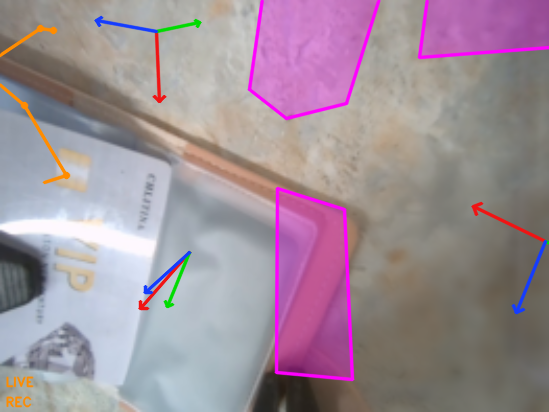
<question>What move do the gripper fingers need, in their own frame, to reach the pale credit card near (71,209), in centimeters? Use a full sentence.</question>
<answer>Relative to the gripper's fingertips, the pale credit card near (71,209) is positioned 6.9 centimeters to the left, 4.7 centimeters up and 2.2 centimeters forward.</answer>
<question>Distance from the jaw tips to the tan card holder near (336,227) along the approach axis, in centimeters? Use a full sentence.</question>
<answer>Counting only the direction the gripper points, the tan card holder near (336,227) is ahead of the jaw tips by 1.3 centimeters.</answer>
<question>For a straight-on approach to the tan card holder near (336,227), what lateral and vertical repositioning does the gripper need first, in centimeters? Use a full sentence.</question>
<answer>To face the tan card holder near (336,227) head-on, the hand should translate 1.4 centimeters to the right and 4.6 centimeters up.</answer>
